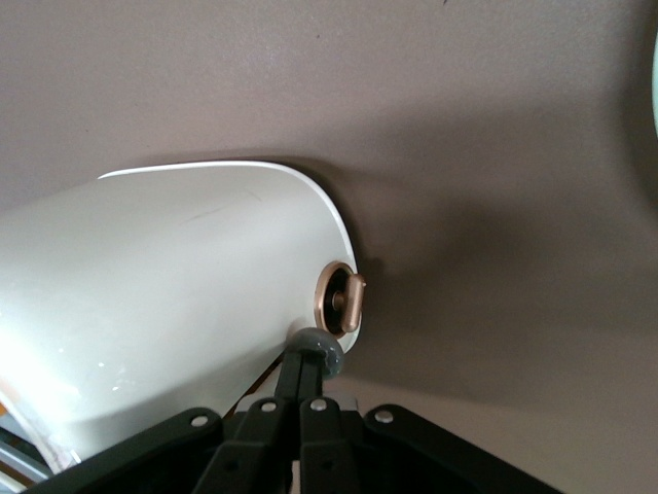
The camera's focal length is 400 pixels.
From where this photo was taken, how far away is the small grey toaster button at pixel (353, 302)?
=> It's about 19.7cm away.
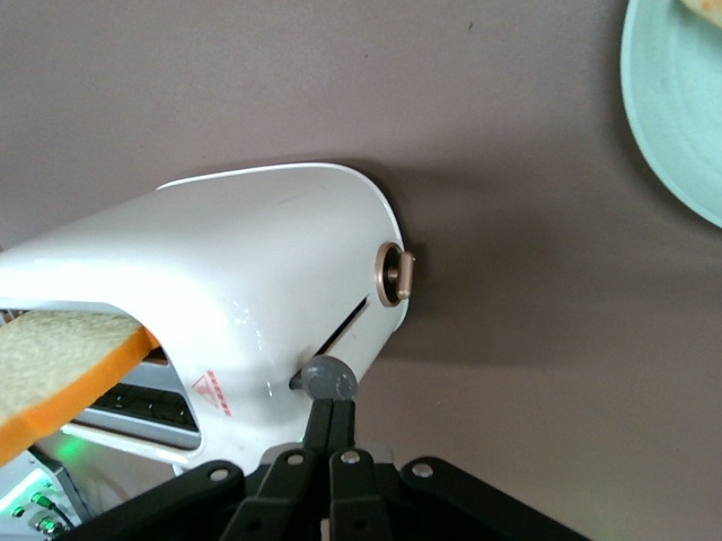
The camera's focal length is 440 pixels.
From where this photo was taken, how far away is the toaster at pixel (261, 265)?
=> It's about 18.3cm away.
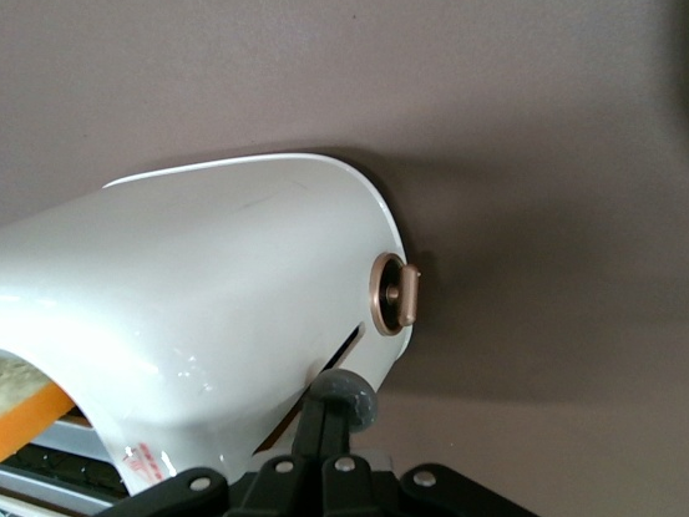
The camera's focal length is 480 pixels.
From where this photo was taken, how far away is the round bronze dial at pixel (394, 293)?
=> It's about 22.6cm away.
